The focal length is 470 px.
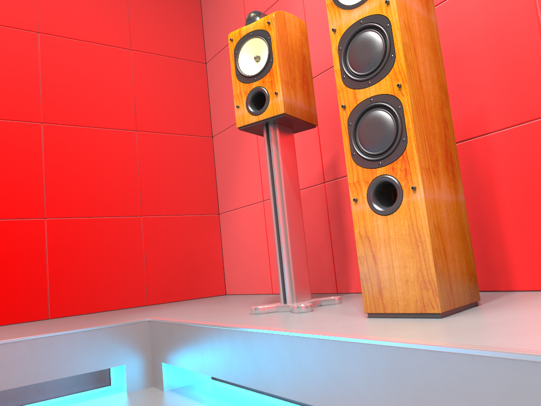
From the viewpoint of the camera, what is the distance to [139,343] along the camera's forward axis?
5.72ft

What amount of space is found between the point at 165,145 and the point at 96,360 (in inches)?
57.8

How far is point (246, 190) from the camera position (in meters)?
2.68

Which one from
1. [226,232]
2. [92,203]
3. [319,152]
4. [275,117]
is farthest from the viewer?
[226,232]

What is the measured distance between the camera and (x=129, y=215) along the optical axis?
8.59ft

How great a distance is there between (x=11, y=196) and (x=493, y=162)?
7.01ft

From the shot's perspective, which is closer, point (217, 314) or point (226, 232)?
point (217, 314)

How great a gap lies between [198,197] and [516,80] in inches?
75.3

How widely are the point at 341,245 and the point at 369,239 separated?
2.91 ft

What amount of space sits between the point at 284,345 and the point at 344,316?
0.79 feet

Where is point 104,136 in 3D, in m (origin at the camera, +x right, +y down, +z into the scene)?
(-0.92, -0.37, 2.61)

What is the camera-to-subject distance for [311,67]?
86.9 inches

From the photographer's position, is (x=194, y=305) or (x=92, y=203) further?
(x=92, y=203)

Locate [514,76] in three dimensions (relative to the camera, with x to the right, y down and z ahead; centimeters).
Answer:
(75, -39, 143)

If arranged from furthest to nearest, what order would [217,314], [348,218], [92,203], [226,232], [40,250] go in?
[226,232] → [92,203] → [40,250] → [348,218] → [217,314]

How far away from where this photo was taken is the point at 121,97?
8.88ft

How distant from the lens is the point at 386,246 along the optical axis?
3.75 feet

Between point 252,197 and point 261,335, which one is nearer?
point 261,335

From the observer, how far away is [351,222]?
2.00 m

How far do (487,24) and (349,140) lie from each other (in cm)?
70

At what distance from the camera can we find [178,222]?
278 centimetres

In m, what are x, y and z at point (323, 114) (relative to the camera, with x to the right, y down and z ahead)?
(0.24, -0.40, 2.14)

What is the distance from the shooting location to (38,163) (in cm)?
239
